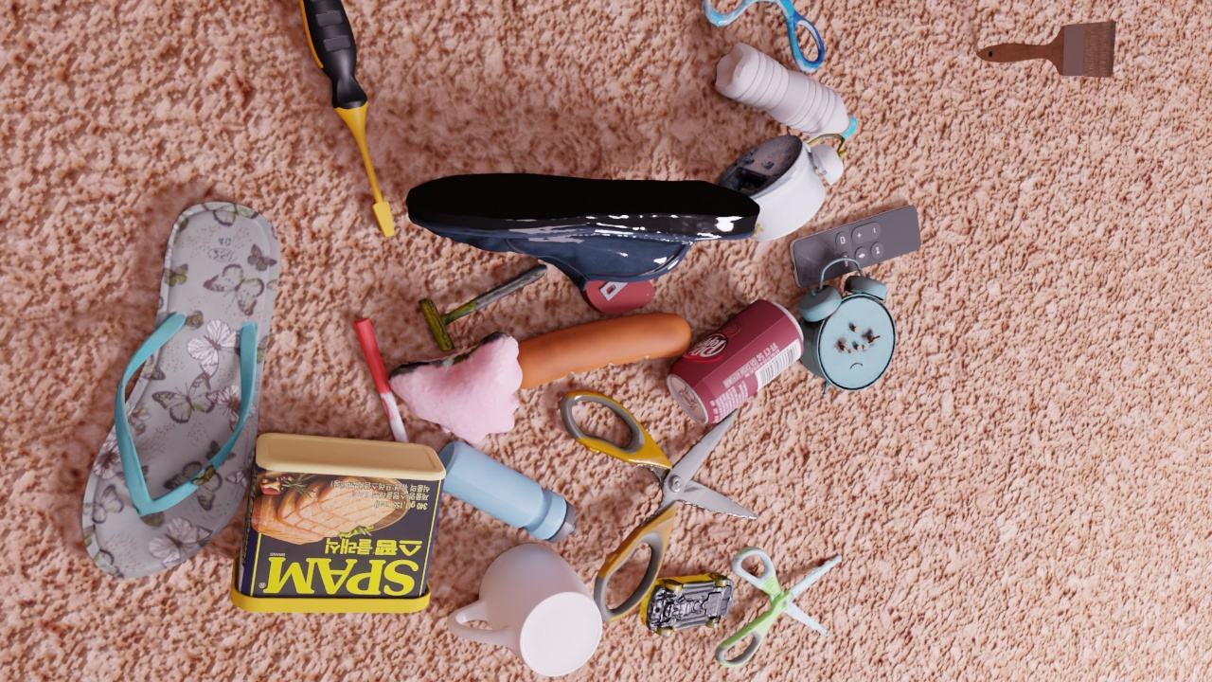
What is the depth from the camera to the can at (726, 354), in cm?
74.7
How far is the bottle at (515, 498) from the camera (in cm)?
69.6
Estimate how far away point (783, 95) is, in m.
0.723
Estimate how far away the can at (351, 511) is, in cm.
62.2
